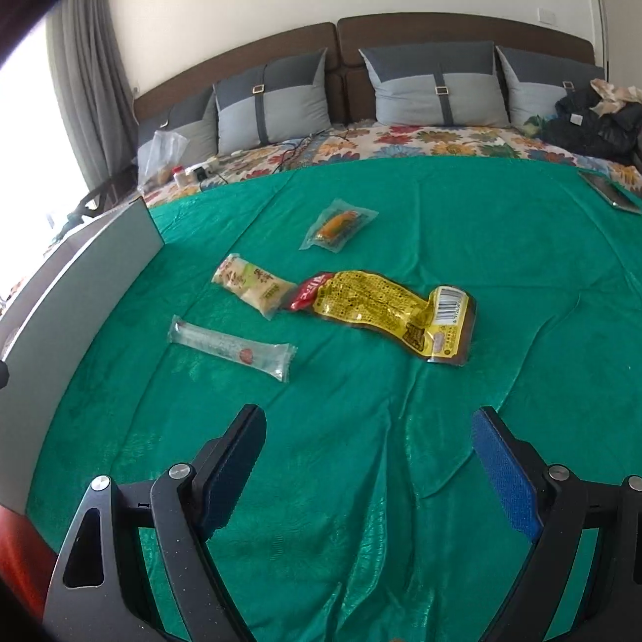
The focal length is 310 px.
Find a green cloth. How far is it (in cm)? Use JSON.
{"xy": [542, 257], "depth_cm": 27.2}
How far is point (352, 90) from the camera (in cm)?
108.2
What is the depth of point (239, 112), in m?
1.034
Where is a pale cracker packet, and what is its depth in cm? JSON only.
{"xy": [254, 284], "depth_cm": 27.5}
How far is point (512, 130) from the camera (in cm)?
92.8
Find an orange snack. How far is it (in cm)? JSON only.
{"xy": [340, 225], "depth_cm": 32.8}
